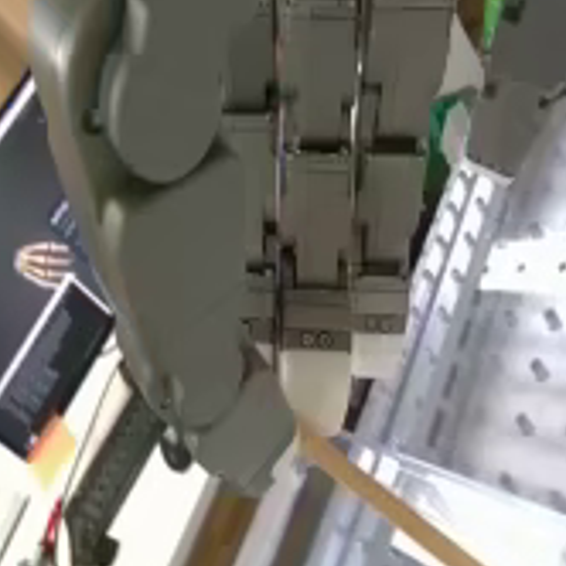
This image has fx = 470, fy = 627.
[request] Please determine whether the point at (516,438) is closer to the camera than the point at (35,182). True or false?
[reply] True.
[request] am i right that the point at (18,233) is further from camera than the point at (455,236)
True or false?
[reply] True.
[request] dist the point at (90,417) to the point at (18,233)? No need to be exact.
[reply] 324 mm.
[request] Let me know the depth of the point at (39,533). No need to be exact.
[reply] 898 mm.
[request] Depth to the point at (90,417), please. No need to be exact.
[reply] 983 mm.
